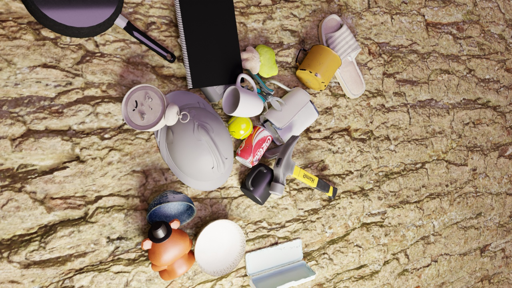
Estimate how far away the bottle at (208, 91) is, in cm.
91.1
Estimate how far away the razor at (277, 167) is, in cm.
105.0
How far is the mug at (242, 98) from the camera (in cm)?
91.8
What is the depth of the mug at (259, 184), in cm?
98.2
